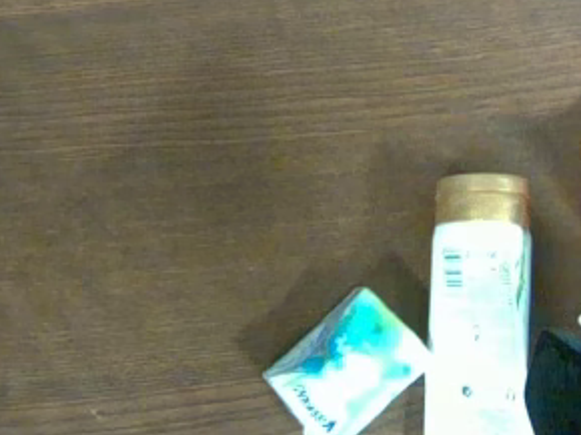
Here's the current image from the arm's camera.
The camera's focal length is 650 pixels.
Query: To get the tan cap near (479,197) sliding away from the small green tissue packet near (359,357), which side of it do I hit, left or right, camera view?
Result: left
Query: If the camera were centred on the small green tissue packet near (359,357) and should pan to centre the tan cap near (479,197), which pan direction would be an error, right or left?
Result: left
